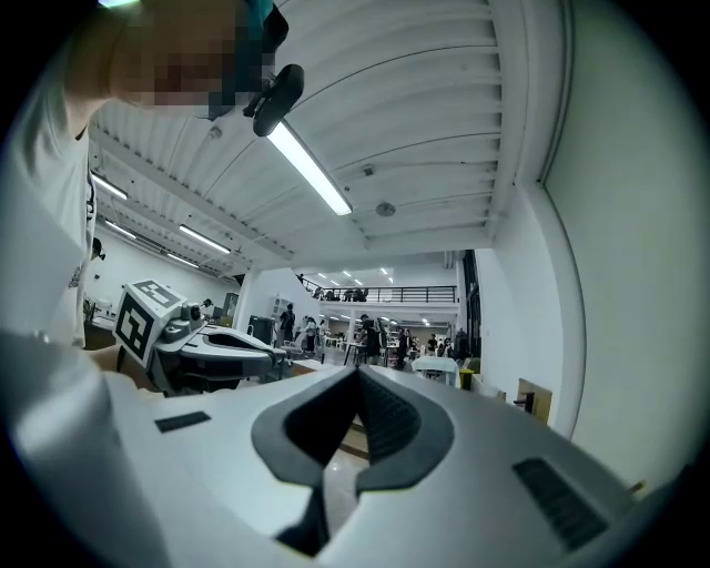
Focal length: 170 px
**farther from camera: the spot at column 498, row 190 or the spot at column 365, row 203?**
the spot at column 365, row 203

**Based on this photo, what's the distance between the spot at column 365, row 203 and the spot at column 260, row 293? (in meters)**
4.18 metres

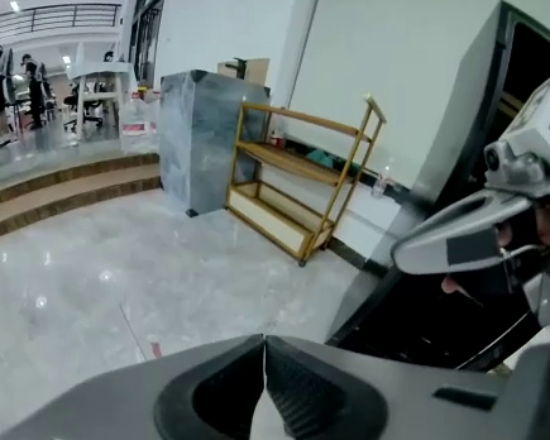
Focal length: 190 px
**farther from camera: the spot at column 321, row 276 or the spot at column 111, row 123?**
the spot at column 111, row 123

**Based on this photo, what's the distance between the spot at column 320, row 90 and the spot at column 321, row 276? (in meters)**
1.17 metres

